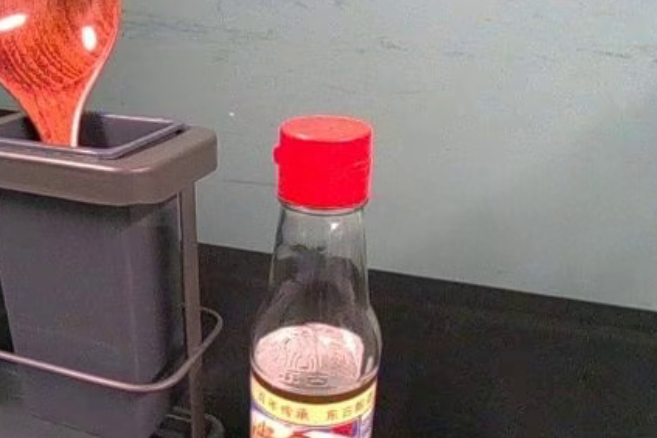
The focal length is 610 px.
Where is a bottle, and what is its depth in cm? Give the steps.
Position in the image: (317, 333)
Opposite edges: (254, 333), (379, 345)
Size in the image = √((379 - 254)² + (345 - 333)²) = 126 px
Real size ≈ 4.2 cm
Depth = focal length · real size / size in the image = 610 · 4.2 / 126 = 20.3 cm
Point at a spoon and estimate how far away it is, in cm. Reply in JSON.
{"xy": [33, 2], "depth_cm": 22.6}
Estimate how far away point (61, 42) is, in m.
0.230
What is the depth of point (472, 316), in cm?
40.7
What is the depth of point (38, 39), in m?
0.228
